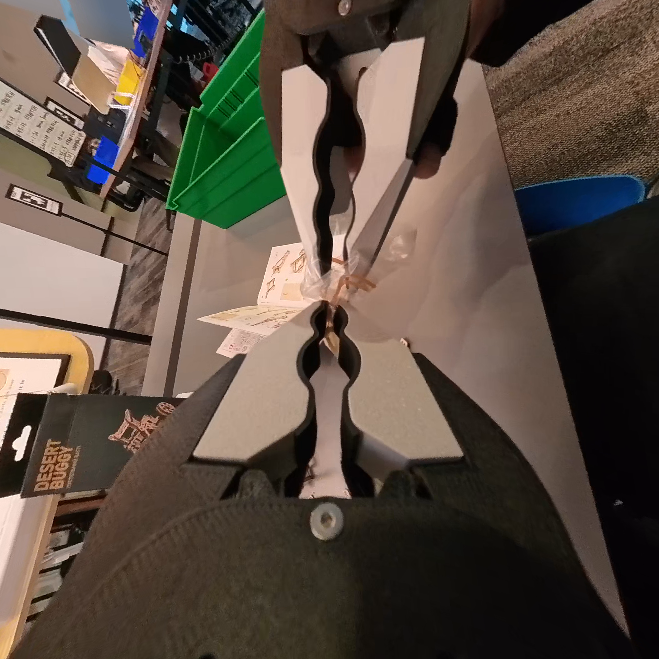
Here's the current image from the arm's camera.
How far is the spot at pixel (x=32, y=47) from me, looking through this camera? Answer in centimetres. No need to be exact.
around 444 cm

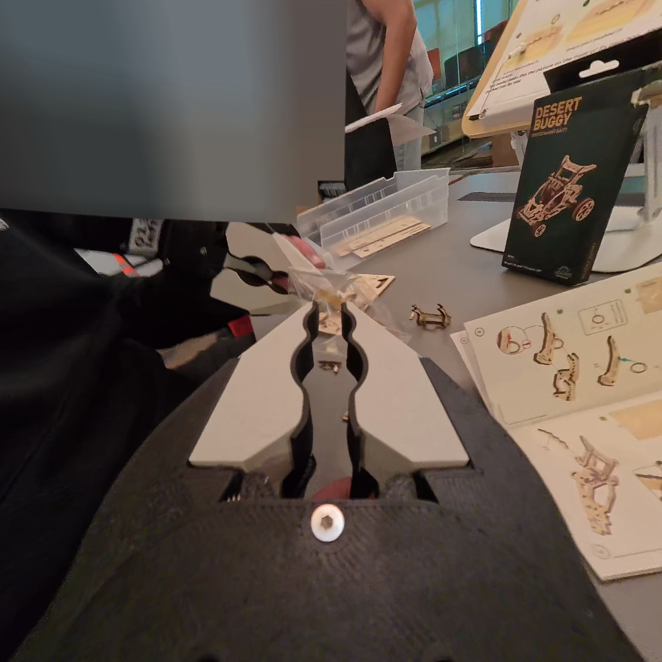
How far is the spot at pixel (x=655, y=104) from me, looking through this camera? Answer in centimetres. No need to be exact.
around 24 cm

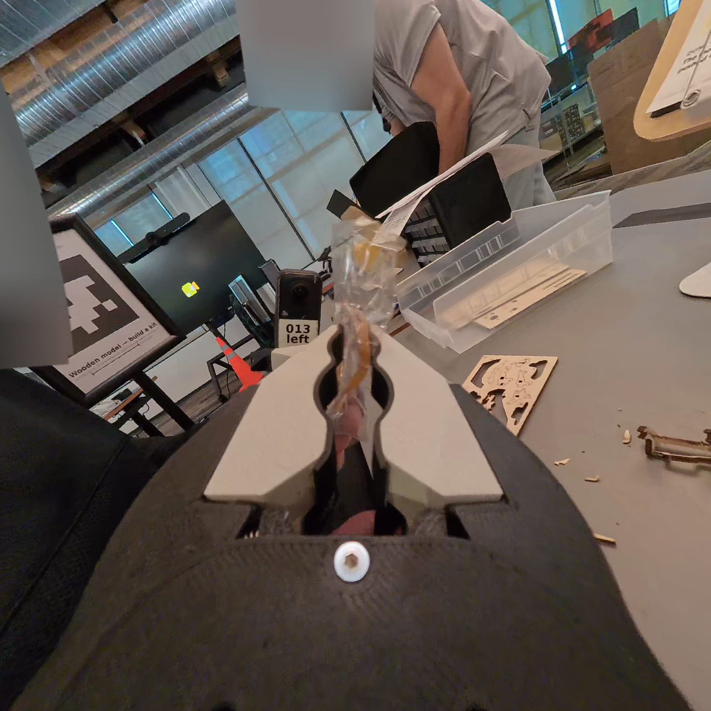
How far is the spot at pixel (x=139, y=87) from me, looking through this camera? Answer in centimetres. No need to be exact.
around 250 cm

